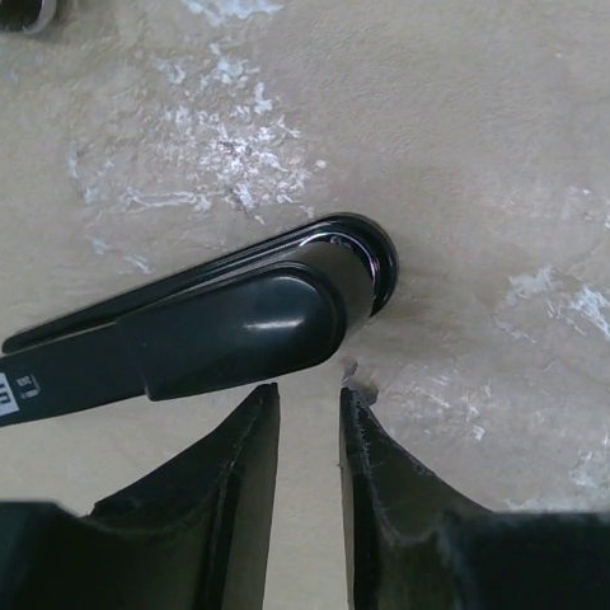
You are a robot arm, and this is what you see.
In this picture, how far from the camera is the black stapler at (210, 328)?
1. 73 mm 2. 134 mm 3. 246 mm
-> 2. 134 mm
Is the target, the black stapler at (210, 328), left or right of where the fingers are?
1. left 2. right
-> 1. left
